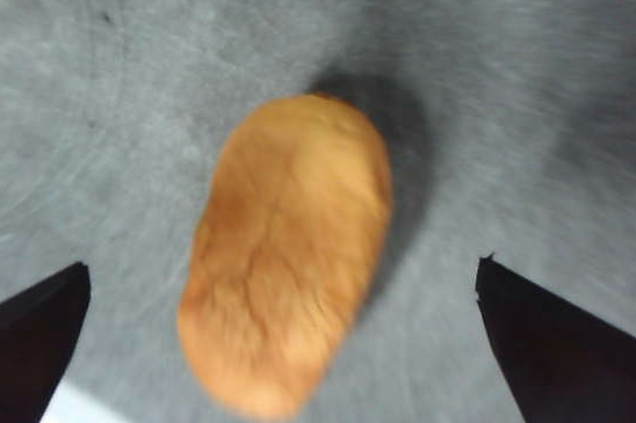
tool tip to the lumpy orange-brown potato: 14 mm
